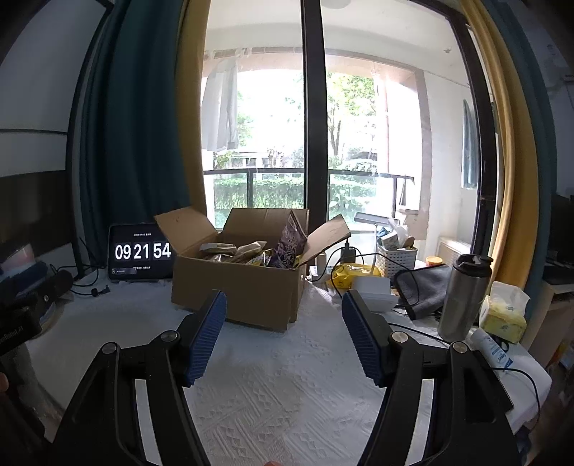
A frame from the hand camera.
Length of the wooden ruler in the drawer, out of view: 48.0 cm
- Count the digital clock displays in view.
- There is one digital clock display.
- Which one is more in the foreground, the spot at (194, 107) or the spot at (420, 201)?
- the spot at (194, 107)
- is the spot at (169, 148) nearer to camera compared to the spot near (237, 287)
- nope
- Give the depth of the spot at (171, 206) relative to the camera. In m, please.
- 0.605 meters
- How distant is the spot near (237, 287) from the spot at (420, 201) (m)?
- 2.159 meters
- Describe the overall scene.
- A table with a white covering holds an open cardboard box filled with assorted items, a black digital clock, and a cluster of things on the right including a metallic tumbler, a tissue pack and cables. Behind it are tall windows framed by dark teal and golden curtains, with greenery outside. Dark gripper parts show along the lower edge of the view.
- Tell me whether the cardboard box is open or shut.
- The cardboard box is open, with its flaps folded outward.
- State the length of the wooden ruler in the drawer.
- 48.0 cm
